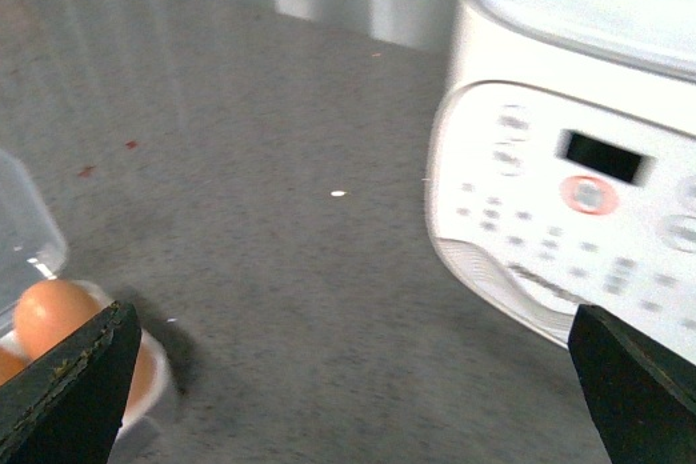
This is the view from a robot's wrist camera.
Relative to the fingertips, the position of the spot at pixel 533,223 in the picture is higher.
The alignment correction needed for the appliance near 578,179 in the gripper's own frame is 10.1cm right and 2.8cm down.
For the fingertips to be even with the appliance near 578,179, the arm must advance 11.1cm.
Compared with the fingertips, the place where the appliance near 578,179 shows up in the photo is higher.
